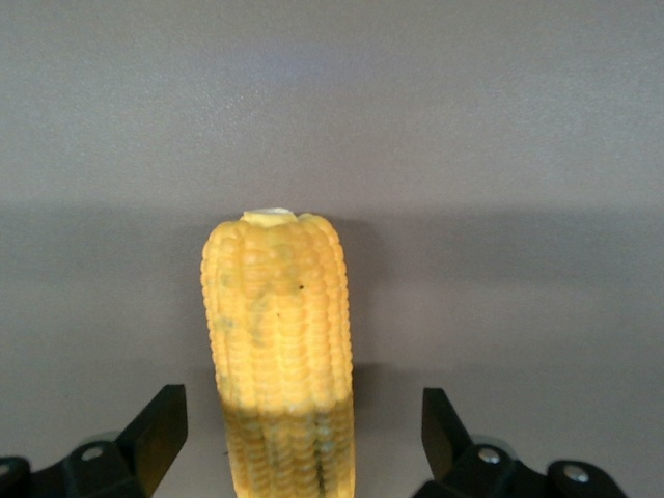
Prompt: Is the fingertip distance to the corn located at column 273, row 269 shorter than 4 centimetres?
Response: No.

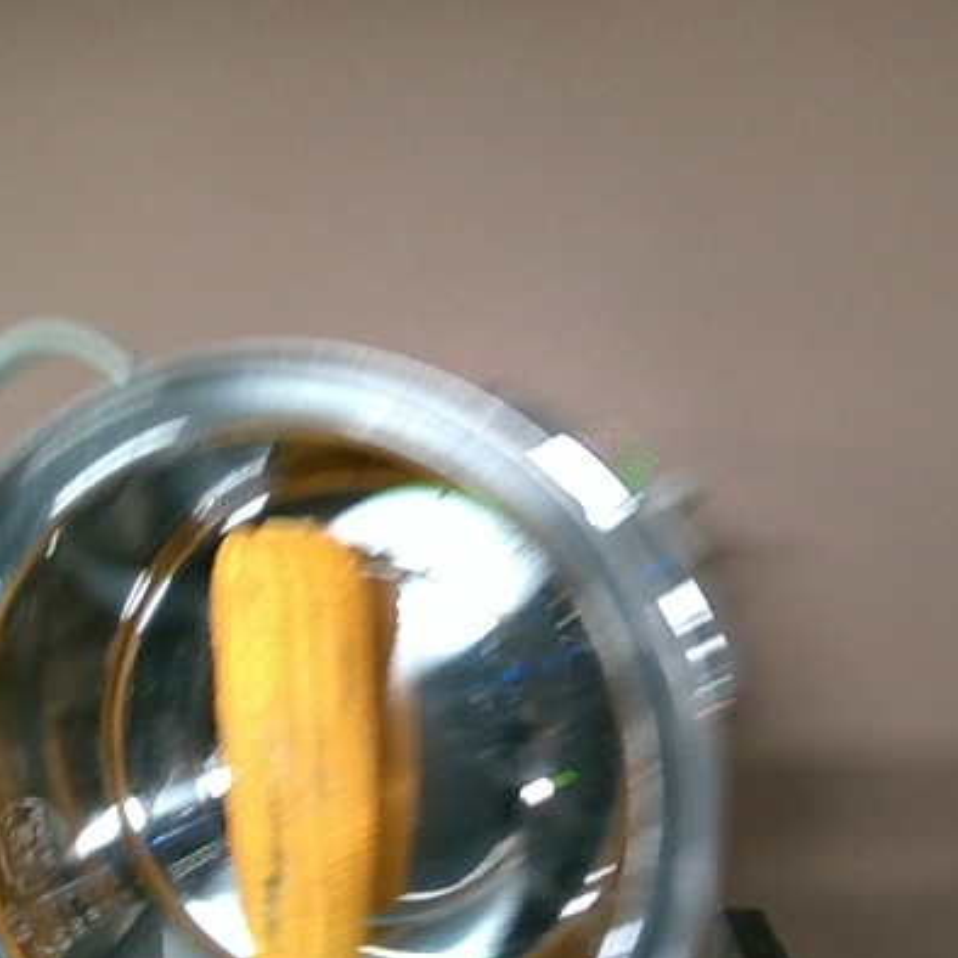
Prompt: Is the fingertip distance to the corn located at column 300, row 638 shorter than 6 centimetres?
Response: No.

